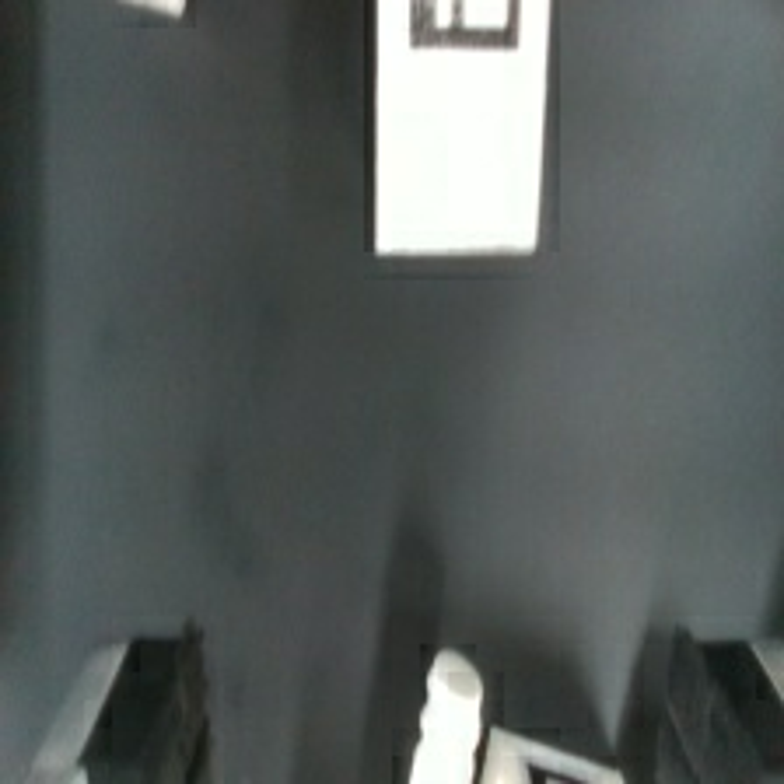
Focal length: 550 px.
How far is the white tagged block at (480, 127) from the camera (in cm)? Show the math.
Physical size: about 3.0 cm
Endpoints: (376, 127), (540, 127)
Apparent size = 540 - 376 = 164 px
Distance from the camera = focal length * physical size / apparent size = 550 * 3.0 / 164 = 10.1 cm
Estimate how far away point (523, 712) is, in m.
0.156
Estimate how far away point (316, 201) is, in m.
0.131
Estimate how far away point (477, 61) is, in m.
0.098
